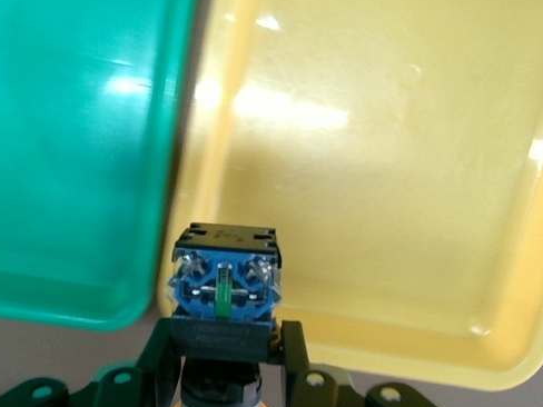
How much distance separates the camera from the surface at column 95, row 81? around 266 mm
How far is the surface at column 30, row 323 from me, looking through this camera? around 289 mm
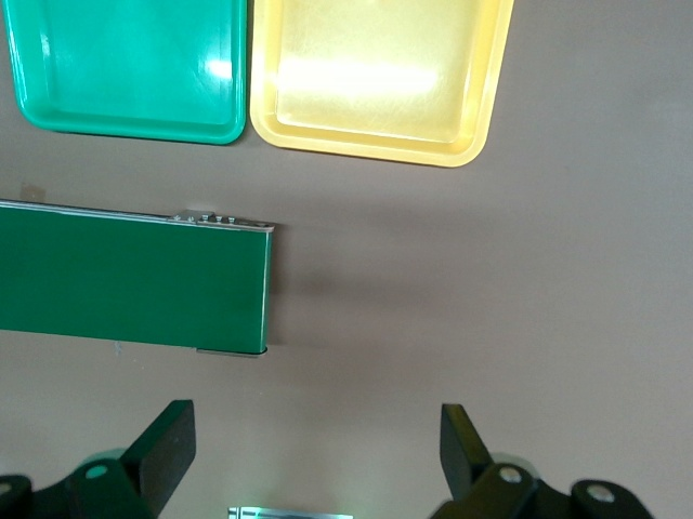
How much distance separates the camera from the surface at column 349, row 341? around 571 mm
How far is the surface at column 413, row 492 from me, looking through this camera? around 649 mm
